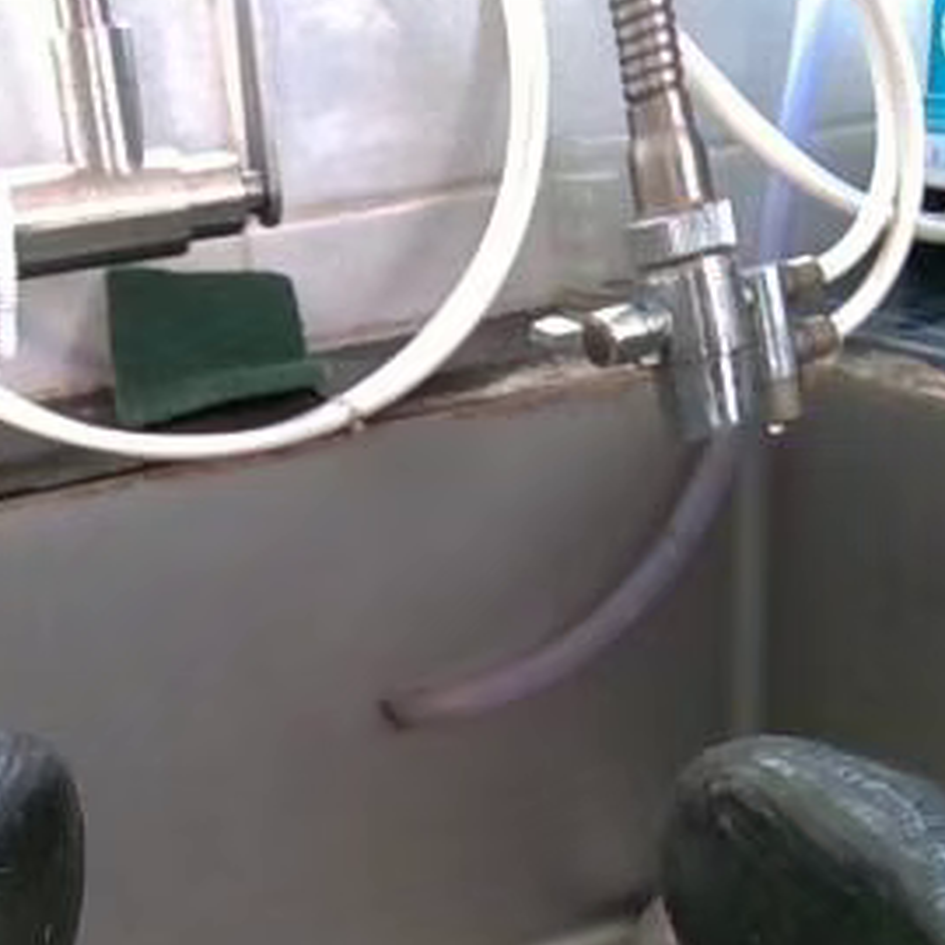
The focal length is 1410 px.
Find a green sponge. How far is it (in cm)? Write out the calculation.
Location: (201, 341)
Edges: (114, 349), (303, 331)
Apparent span = √((303 − 114)² + (349 − 331)²) = 190 px
Real span ≈ 5.9 cm
Depth = focal length × real span / apparent span = 1410 × 5.9 / 190 = 43.8 cm
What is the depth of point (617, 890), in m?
0.517
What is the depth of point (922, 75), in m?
0.453
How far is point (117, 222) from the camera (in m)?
0.400
